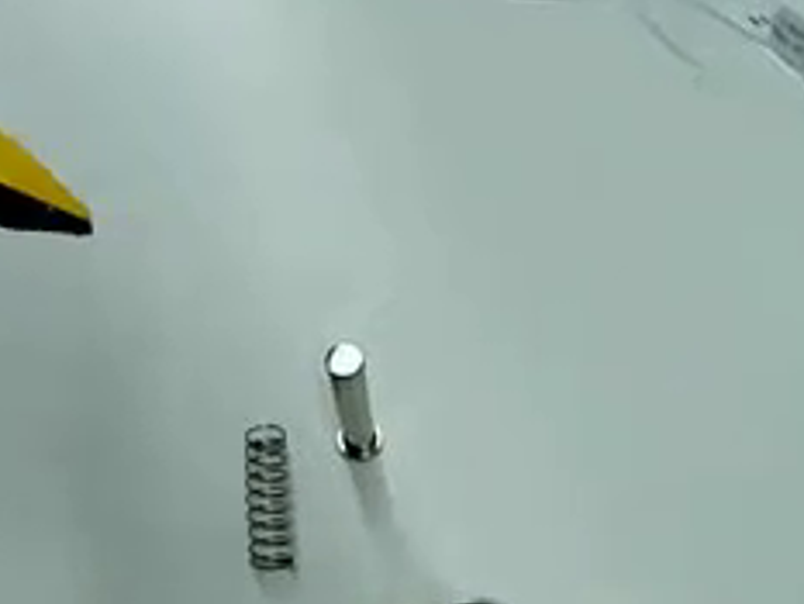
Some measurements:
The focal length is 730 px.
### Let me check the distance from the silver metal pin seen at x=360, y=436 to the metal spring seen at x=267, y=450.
3.7 centimeters.

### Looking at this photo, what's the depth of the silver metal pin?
24.7 centimeters.

